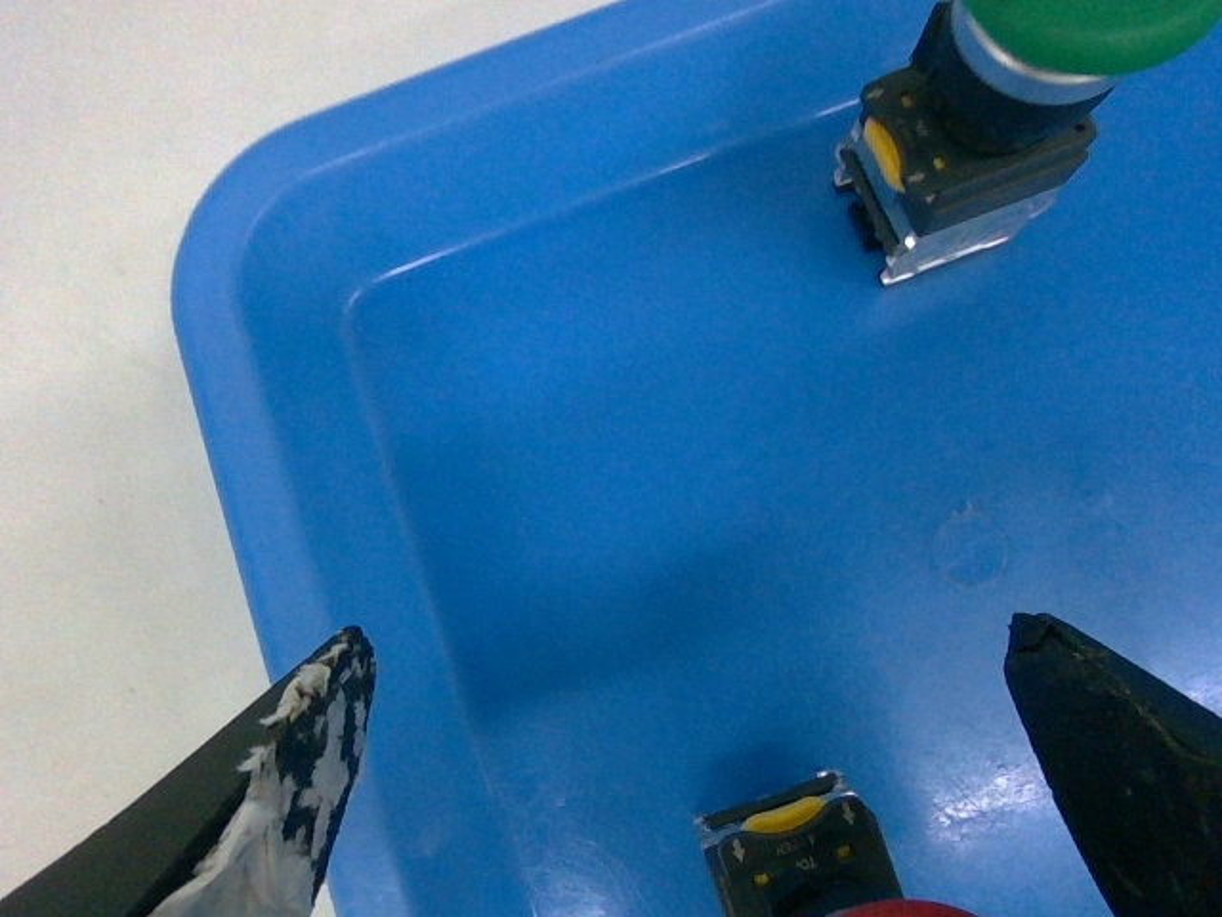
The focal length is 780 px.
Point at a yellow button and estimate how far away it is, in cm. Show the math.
Pixel: (791, 816)
Opposite edges: (746, 831), (824, 805)
Apparent size = √((824 - 746)² + (831 - 805)²) = 82 px
Real size ≈ 1.4 cm
Distance from the camera = focal length × real size / apparent size = 780 × 1.4 / 82 = 13.3 cm
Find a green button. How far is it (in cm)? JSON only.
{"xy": [1072, 37], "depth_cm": 10.5}
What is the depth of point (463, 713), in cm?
16.2
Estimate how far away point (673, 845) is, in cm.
15.6
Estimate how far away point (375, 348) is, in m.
0.18
